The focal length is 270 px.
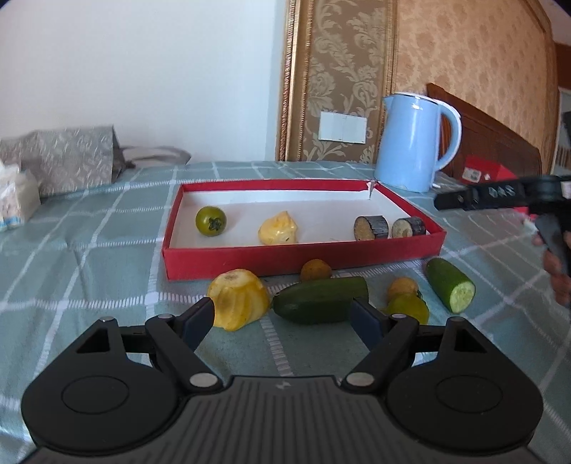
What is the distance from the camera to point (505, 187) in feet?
0.522

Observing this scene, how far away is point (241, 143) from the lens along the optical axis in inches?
30.94

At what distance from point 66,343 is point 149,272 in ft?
0.349

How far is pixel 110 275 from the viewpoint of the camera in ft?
0.706

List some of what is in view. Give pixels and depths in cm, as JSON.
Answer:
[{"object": "counter", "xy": [89, 257], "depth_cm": 23.5}, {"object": "red box", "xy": [303, 255], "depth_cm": 23.5}]

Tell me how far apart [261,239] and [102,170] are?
367 millimetres

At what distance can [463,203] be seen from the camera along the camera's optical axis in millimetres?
201

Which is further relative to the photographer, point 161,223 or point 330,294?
point 161,223

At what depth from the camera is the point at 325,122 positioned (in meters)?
0.751

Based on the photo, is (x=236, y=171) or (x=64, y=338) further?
(x=236, y=171)

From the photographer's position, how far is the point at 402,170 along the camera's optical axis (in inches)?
22.06

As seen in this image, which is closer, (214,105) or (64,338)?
(64,338)

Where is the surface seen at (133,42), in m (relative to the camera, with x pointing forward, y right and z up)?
(0.523, -0.431, 0.563)

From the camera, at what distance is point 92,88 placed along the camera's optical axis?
1.771ft

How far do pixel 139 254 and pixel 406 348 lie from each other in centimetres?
26.1

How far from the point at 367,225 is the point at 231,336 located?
192mm

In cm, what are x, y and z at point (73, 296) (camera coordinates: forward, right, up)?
(18.1, -18.7, -5.3)

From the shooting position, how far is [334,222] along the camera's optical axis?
0.354m
